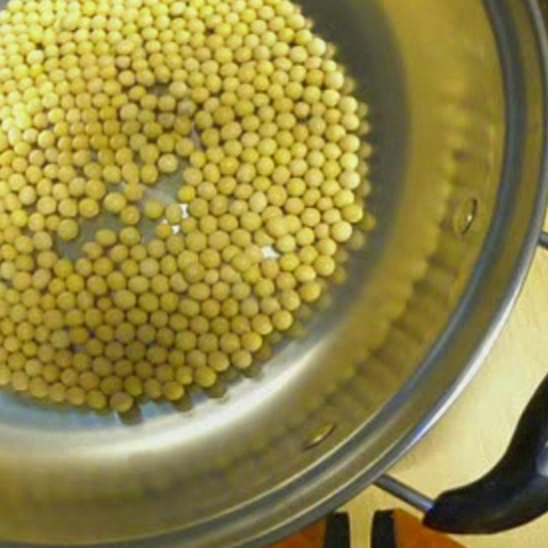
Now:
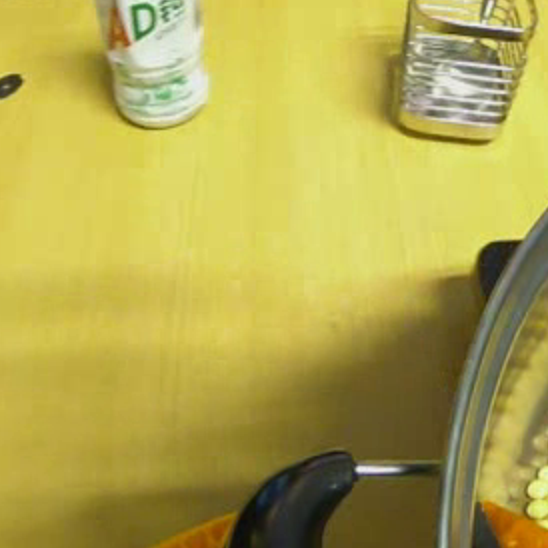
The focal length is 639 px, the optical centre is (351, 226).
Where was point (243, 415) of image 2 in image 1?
out of view
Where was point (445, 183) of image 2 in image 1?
out of view
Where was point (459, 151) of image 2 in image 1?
out of view
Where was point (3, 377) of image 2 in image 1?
out of view
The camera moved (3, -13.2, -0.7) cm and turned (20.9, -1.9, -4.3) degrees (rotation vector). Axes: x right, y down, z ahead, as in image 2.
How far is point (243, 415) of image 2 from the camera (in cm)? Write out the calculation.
Match in image 1: out of view, so can't triangulate
Depth ≈ 28.8 cm
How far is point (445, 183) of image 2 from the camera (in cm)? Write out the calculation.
Match in image 1: out of view, so can't triangulate
Depth ≈ 39.0 cm
